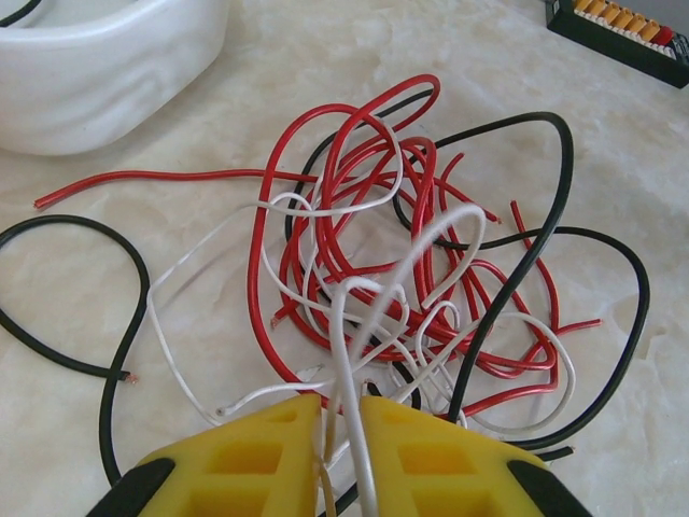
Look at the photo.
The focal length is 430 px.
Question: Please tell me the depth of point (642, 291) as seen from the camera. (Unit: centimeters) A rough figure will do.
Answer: 23 cm

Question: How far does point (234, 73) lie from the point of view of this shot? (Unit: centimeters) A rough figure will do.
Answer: 24 cm

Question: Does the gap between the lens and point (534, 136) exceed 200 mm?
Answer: Yep

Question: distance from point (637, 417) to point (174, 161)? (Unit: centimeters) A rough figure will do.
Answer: 24 cm

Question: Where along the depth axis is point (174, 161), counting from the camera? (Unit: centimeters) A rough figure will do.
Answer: 20 cm

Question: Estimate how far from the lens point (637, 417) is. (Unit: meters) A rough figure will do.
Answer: 0.19 m

